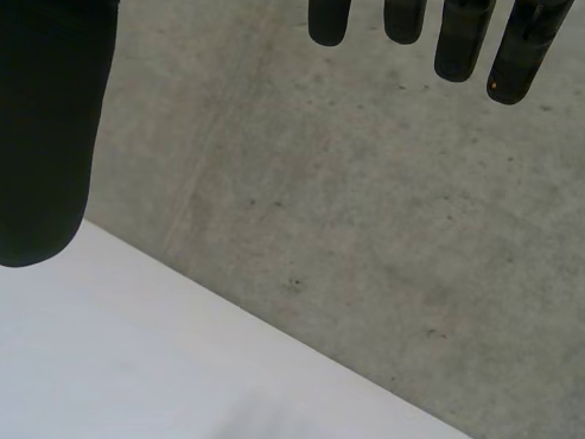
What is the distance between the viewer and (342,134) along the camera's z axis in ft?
2.131

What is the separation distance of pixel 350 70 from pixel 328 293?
31.7 centimetres

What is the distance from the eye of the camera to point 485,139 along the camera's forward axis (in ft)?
1.983

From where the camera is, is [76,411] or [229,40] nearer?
[76,411]

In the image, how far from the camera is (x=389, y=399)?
0.658 meters

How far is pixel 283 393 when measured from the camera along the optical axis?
0.570 m

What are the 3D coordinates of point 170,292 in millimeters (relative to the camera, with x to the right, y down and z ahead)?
(-169, 101, 659)

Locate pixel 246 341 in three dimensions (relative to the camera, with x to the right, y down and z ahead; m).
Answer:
(-0.061, 0.162, 0.630)

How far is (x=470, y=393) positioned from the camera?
0.651 metres

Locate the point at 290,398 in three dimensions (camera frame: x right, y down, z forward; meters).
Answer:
(-0.002, 0.215, 0.568)

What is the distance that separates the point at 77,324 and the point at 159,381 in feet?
0.354

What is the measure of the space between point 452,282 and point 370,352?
156mm

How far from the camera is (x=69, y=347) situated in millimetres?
486

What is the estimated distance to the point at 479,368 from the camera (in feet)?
2.111

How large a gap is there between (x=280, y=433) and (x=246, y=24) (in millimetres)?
537

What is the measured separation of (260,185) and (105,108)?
277 millimetres

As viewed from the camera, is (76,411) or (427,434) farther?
(427,434)

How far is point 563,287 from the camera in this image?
0.604 m

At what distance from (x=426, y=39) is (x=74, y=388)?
576 millimetres

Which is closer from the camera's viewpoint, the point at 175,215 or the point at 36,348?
the point at 36,348

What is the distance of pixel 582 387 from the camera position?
0.614 m
